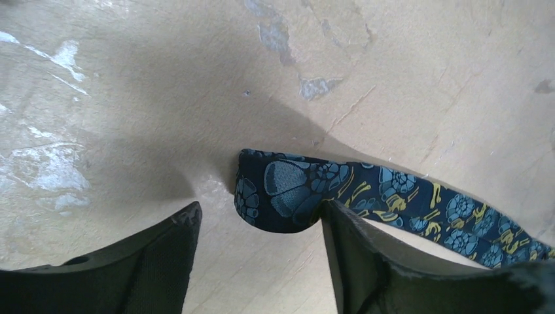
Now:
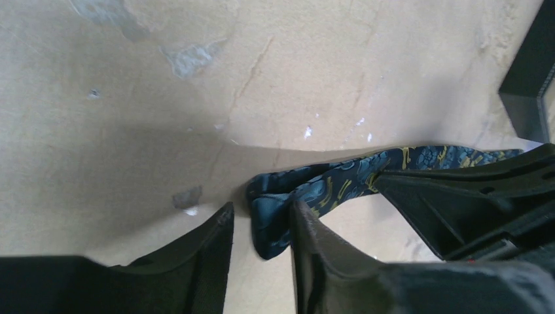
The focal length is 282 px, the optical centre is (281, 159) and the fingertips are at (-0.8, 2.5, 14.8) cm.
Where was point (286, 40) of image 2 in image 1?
[384, 92]
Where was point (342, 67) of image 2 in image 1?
[421, 125]
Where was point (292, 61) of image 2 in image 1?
[383, 109]
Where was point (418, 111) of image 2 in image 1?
[480, 183]
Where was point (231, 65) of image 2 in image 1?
[339, 99]
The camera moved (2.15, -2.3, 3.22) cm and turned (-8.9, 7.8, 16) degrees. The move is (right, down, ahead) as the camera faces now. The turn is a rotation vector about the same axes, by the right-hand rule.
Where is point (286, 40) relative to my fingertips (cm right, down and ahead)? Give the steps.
Same point in image 1: (384, 92)
Lens distortion: small
Corrected for the turn = (384, 92) rotated by (8.9, -7.8, -16) degrees = (319, 26)
Shift in x = 319 - 286 = 33 px
Pixels from centre = 319 - 281 = 38 px
Depth = (focal length * move right - pixels from centre * move ahead) / shift = (282 * 2.15 - 38 * 3.22) / 33 = (606.3 - 122.36) / 33 = 483.94 / 33 = 14.7 cm
Right of the camera = (x - centre x) * depth / focal length = (286 - 281) * 14.7 / 282 = 0.3 cm
Down from the camera = (y - centre y) * depth / focal length = (40 - 159) * 14.7 / 282 = -6.2 cm
From the fingertips = (right, down, depth) - fingertips = (0.3, -6.2, 14.7) - (-0.8, 2.5, 14.8) = (1.1, -8.7, -0.1) cm
Between the fingers? no
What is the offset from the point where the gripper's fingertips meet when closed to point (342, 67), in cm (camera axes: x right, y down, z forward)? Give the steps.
Same point in image 1: (421, 125)
Lens distortion: small
Corrected for the turn = (421, 125) rotated by (8.9, -7.8, -16) degrees = (361, 51)
Shift in x = 361 - 342 = 19 px
Pixels from centre = 361 - 281 = 80 px
Depth = (focal length * move right - pixels from centre * move ahead) / shift = (282 * 2.15 - 80 * 3.22) / 19 = (606.3 - 257.6) / 19 = 348.7 / 19 = 18.4 cm
Right of the camera = (x - centre x) * depth / focal length = (342 - 281) * 18.4 / 282 = 4.0 cm
Down from the camera = (y - centre y) * depth / focal length = (67 - 159) * 18.4 / 282 = -6.0 cm
From the fingertips = (right, down, depth) - fingertips = (4.0, -6.0, 18.4) - (-0.8, 2.5, 14.8) = (4.8, -8.5, 3.6) cm
Between the fingers? no
